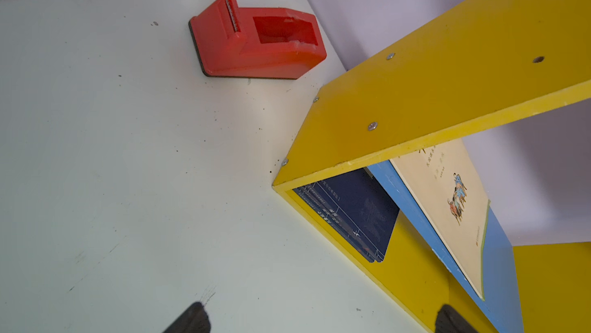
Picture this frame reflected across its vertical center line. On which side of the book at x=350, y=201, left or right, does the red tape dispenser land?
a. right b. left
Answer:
a.
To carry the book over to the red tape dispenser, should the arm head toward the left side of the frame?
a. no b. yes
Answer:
b.
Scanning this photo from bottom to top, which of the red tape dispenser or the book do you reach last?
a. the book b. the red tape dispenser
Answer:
b.
